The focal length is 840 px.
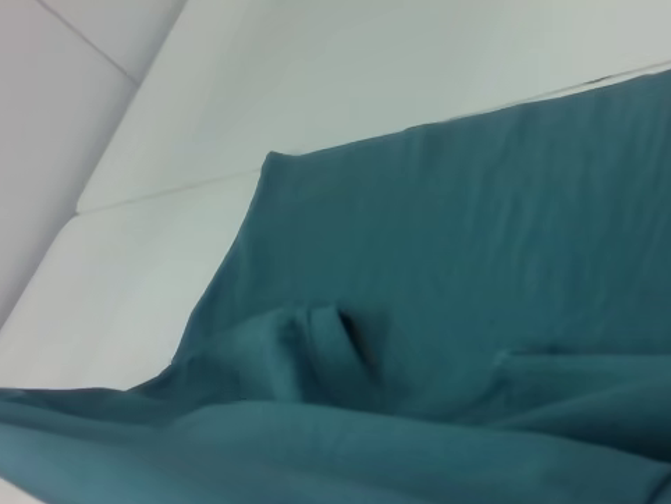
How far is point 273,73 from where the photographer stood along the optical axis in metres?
0.864

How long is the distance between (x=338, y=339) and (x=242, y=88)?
1.472 ft

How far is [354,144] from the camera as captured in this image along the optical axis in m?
0.670

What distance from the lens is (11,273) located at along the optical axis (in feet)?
3.402

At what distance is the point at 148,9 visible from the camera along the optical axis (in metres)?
1.176

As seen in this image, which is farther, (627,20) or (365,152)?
(365,152)

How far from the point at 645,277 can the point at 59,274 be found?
718 millimetres

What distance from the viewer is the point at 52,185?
1074 millimetres

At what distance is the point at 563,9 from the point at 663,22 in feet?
0.304

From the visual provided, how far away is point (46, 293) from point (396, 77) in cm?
49.4

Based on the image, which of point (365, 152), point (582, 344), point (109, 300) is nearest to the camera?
point (582, 344)

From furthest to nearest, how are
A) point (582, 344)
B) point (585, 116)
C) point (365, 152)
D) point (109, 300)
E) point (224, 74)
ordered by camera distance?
point (224, 74) > point (109, 300) > point (365, 152) > point (585, 116) > point (582, 344)

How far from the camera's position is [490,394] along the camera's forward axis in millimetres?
427

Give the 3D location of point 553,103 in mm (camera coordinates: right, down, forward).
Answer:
(138, -94, 531)

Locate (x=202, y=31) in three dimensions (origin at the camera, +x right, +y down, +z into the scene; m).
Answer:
(-0.170, -0.283, 1.091)

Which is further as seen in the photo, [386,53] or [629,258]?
[386,53]

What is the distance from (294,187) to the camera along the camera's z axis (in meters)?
0.694

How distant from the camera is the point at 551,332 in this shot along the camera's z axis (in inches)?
16.90

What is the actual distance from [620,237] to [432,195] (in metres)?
0.155

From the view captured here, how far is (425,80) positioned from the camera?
2.149 feet

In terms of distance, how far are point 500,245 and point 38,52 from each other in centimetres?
78.1

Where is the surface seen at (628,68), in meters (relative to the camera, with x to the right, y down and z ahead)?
(0.175, -0.109, 0.502)

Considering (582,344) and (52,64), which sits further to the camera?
(52,64)
